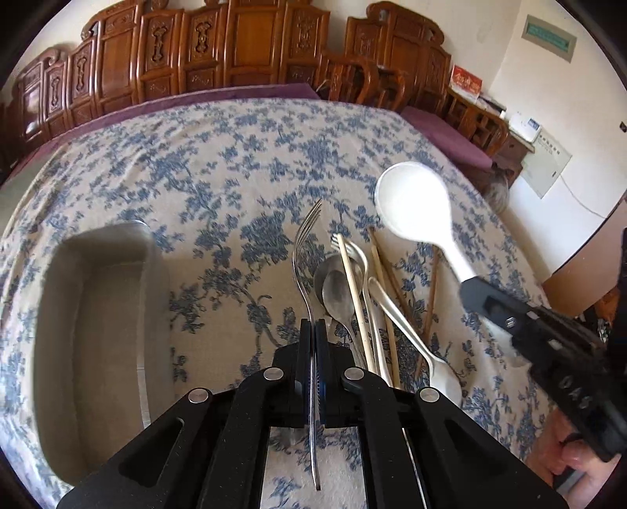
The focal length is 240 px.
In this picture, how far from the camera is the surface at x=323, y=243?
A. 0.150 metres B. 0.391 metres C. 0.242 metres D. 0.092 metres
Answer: C
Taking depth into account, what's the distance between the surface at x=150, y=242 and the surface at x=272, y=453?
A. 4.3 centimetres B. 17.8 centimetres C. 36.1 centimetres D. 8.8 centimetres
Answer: B
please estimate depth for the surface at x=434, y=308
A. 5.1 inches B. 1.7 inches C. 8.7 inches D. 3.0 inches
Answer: C
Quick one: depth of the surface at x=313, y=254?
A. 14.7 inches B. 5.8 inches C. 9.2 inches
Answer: C
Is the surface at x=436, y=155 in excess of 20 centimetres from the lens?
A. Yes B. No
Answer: A
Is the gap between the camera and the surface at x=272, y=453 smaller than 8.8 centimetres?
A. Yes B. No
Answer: B
